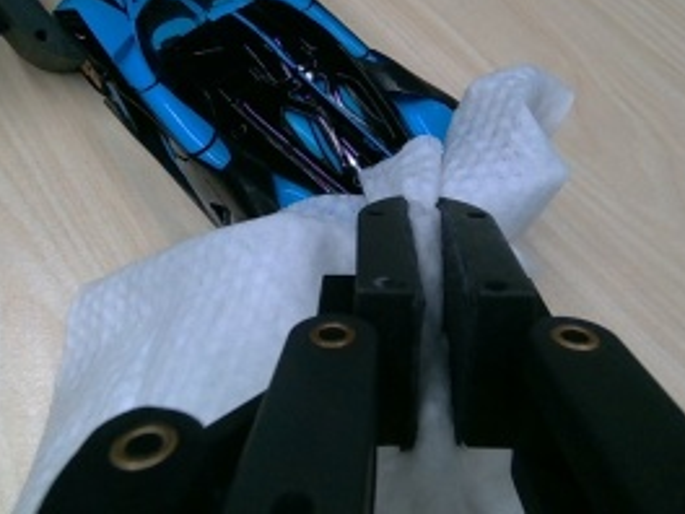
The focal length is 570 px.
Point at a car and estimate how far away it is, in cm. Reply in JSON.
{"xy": [265, 105], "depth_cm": 14.4}
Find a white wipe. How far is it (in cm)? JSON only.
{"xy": [182, 325], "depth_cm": 9.4}
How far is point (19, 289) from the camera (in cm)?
13.8
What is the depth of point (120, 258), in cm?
14.5
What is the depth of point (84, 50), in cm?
15.6
